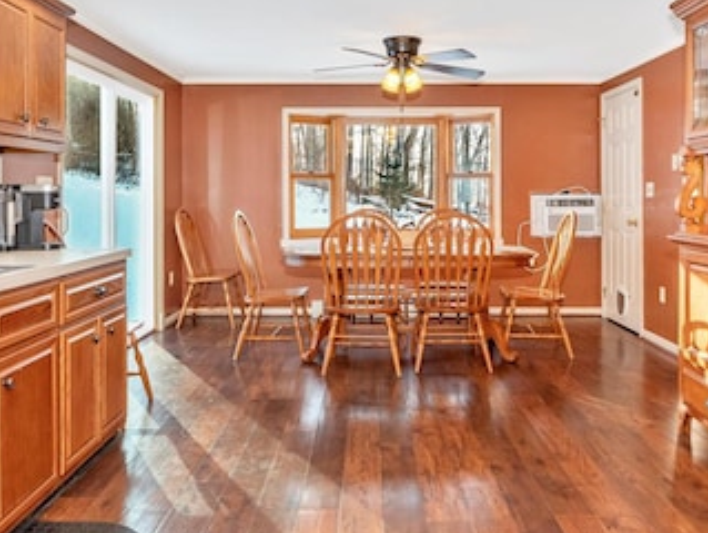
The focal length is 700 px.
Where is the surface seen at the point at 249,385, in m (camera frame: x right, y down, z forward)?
(-0.61, 0.69, 4.20)

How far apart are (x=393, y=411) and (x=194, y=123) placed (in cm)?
389

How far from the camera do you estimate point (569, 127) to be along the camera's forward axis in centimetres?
642

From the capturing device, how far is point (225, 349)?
16.9 feet

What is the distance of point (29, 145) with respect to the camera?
313cm

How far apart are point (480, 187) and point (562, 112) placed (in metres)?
1.03

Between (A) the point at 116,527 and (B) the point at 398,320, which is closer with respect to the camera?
(A) the point at 116,527

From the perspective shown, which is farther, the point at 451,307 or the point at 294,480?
the point at 451,307

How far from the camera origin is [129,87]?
204 inches

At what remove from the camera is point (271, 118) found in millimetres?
6470

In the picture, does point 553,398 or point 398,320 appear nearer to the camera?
point 553,398

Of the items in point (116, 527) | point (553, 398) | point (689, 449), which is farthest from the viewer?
point (553, 398)

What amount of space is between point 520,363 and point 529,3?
7.57ft

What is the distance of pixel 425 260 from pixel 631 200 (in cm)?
247

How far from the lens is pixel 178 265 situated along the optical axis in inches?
250

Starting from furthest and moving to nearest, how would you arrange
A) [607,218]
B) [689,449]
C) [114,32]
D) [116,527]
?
[607,218]
[114,32]
[689,449]
[116,527]

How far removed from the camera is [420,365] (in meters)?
4.52

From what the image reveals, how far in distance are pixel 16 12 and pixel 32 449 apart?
5.74 feet

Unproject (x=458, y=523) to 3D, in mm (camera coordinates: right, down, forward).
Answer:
(358, 865, 2429)

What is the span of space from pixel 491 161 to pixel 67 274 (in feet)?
15.3

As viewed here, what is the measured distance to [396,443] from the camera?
322cm

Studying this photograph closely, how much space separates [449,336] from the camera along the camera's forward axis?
4.55m

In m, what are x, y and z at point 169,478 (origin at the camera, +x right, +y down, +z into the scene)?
(-0.73, 0.83, 2.84)
